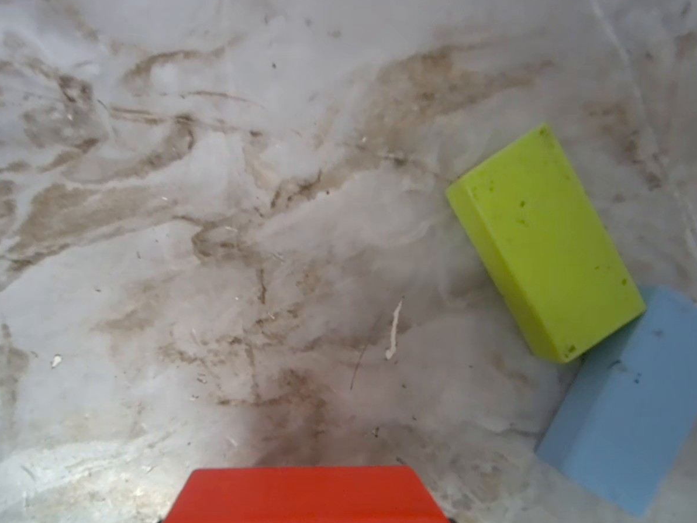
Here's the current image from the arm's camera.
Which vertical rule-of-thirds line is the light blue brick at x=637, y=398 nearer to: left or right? right
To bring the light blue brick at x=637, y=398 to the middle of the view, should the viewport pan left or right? right
